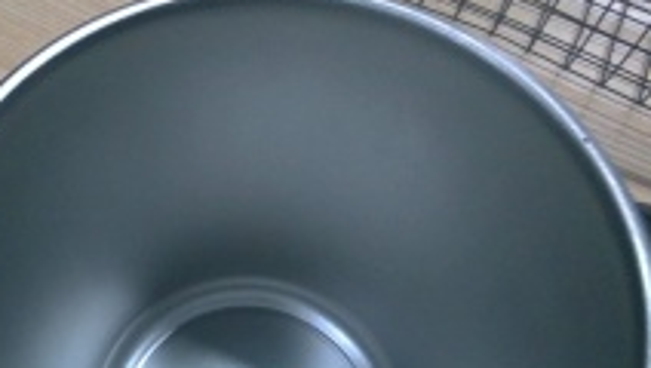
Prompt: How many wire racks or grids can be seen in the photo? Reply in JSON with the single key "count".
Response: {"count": 1}

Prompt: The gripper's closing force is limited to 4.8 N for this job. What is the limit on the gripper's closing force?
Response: The gripper's closing force is limited to 4.8 N.

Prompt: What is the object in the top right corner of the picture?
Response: It is a dark wire grid that looks like a rack or basket.

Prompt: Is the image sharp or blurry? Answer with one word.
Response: Blurry

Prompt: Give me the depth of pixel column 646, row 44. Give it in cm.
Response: 25.1 cm

